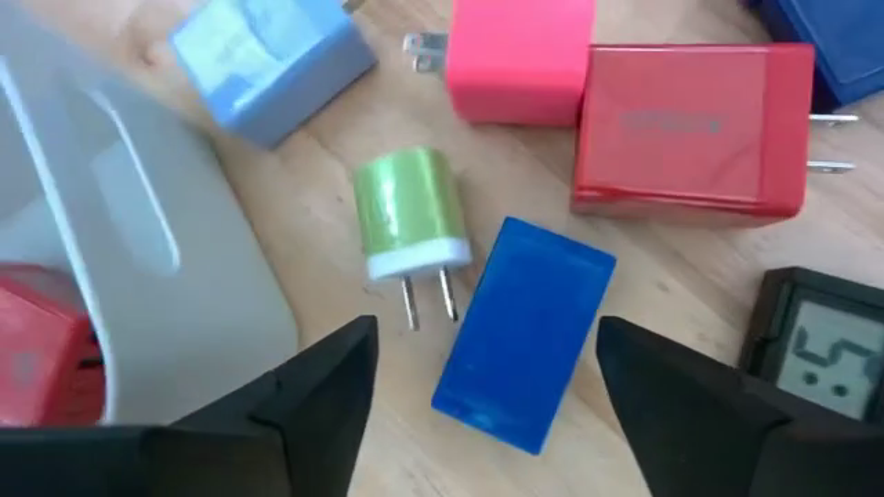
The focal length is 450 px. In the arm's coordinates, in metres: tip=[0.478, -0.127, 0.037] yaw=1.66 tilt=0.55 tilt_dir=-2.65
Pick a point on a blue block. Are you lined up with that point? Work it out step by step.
Blue block: at (525, 332)
Where the gripper would land: (493, 329)
Error right in the picture ≈ 0.009 m
Error up in the picture ≈ -0.001 m
Picture right, in the arm's axes = (cos(yaw), sin(yaw)) = (cos(1.66), sin(1.66)) = (-0.089, 0.996)
Picture up, in the arm's axes = (-sin(yaw), cos(yaw)) = (-0.996, -0.089)
Move = error right × picture right + error up × picture up = 0.009 × (-0.089, 0.996) + (-0.001) × (-0.996, -0.089) = (0.000, 0.009) m
Goal = tip + move = (0.478, -0.127) + (0.000, 0.009) = (0.478, -0.118) m
Distance to move = √(0.000² + 0.009²) = 0.009 m
Lined up (within 0.02 m)? 0.009 < 0.02, so yes
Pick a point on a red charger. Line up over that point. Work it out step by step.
Red charger: at (691, 131)
Where the gripper would land: (493, 329)
Error right in the picture ≈ 0.052 m
Error up in the picture ≈ 0.049 m
Picture right, in the arm's axes = (cos(yaw), sin(yaw)) = (cos(1.66), sin(1.66)) = (-0.089, 0.996)
Picture up, in the arm's axes = (-sin(yaw), cos(yaw)) = (-0.996, -0.089)
Move = error right × picture right + error up × picture up = 0.052 × (-0.089, 0.996) + 0.049 × (-0.996, -0.089) = (-0.053, 0.047) m
Goal = tip + move = (0.478, -0.127) + (-0.053, 0.047) = (0.425, -0.080) m
Distance to move = √((-0.053)² + 0.047²) = 0.071 m
Lined up to begin with (within 0.02 m)? 0.071 ≥ 0.02, so no
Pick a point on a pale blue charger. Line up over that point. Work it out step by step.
Pale blue charger: at (270, 62)
Where the gripper would land: (493, 329)
Error right in the picture ≈ -0.067 m
Error up in the picture ≈ 0.082 m
Picture right, in the arm's axes = (cos(yaw), sin(yaw)) = (cos(1.66), sin(1.66)) = (-0.089, 0.996)
Picture up, in the arm's axes = (-sin(yaw), cos(yaw)) = (-0.996, -0.089)
Move = error right × picture right + error up × picture up = -0.067 × (-0.089, 0.996) + 0.082 × (-0.996, -0.089) = (-0.076, -0.074) m
Goal = tip + move = (0.478, -0.127) + (-0.076, -0.074) = (0.402, -0.201) m
Distance to move = √((-0.076)² + (-0.074)²) = 0.106 m
Lined up to begin with (within 0.02 m)? 0.106 ≥ 0.02, so no
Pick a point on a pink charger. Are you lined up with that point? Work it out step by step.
Pink charger: at (518, 57)
Where the gripper would land: (493, 329)
Error right in the picture ≈ 0.010 m
Error up in the picture ≈ 0.071 m
Picture right, in the arm's axes = (cos(yaw), sin(yaw)) = (cos(1.66), sin(1.66)) = (-0.089, 0.996)
Picture up, in the arm's axes = (-sin(yaw), cos(yaw)) = (-0.996, -0.089)
Move = error right × picture right + error up × picture up = 0.010 × (-0.089, 0.996) + 0.071 × (-0.996, -0.089) = (-0.072, 0.004) m
Goal = tip + move = (0.478, -0.127) + (-0.072, 0.004) = (0.406, -0.123) m
Distance to move = √((-0.072)² + 0.004²) = 0.072 m
Lined up (within 0.02 m)? 0.072 ≥ 0.02, so no
